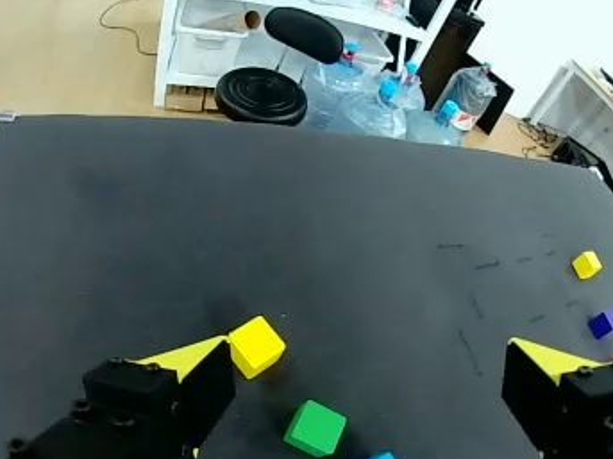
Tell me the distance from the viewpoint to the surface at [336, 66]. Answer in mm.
1377 mm
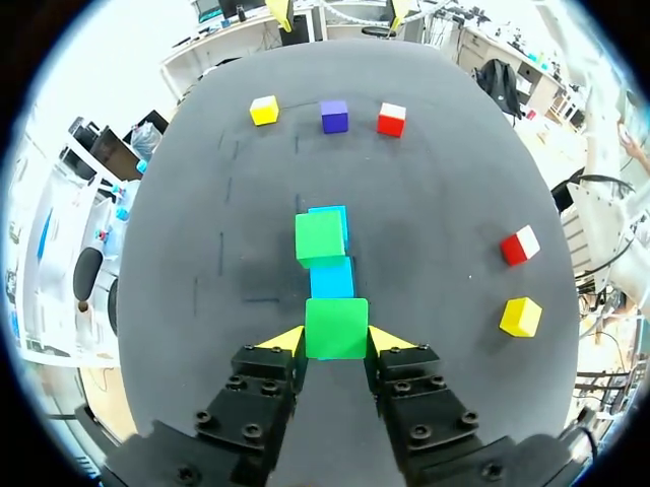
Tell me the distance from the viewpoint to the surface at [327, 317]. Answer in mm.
94 mm
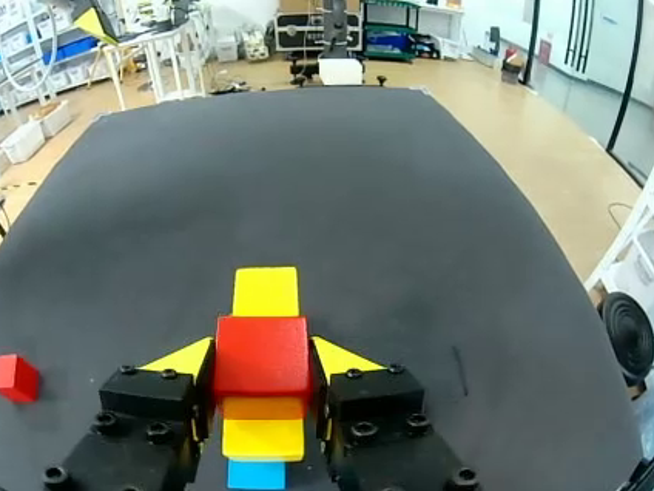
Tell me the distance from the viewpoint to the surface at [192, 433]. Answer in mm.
65 mm
